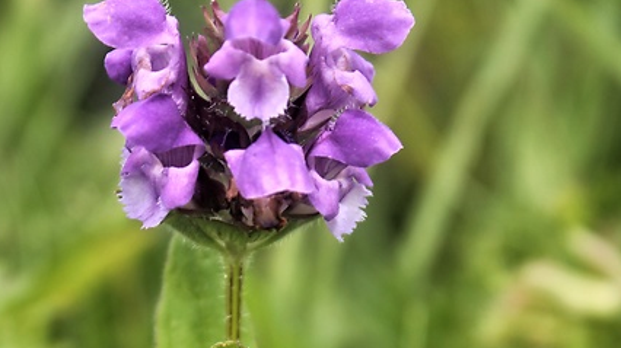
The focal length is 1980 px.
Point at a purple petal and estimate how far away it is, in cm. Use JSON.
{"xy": [155, 125], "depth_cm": 17.6}
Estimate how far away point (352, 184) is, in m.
0.19
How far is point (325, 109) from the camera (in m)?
0.18
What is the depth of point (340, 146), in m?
0.18
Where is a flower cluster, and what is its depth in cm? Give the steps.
Position in the image: (248, 108)
Endpoints: (117, 102), (394, 134)
Span in the image = sqrt((394 - 117)**2 + (134 - 102)**2) = 279 px
Actual span ~ 2.6 cm
Depth = focal length * actual span / span in the image = 1980 * 2.6 / 279 = 18.5 cm
